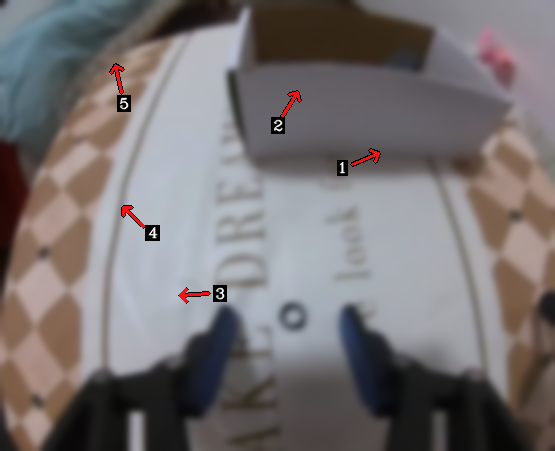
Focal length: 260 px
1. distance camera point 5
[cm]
About 28.0 cm.
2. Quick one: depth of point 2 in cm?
Point 2 sits about 12.0 cm away.
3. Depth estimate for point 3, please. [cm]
13.1 cm or so.
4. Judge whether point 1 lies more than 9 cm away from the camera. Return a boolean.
True
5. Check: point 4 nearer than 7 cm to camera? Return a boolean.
False
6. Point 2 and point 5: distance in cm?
About 34.9 cm, straight-line.
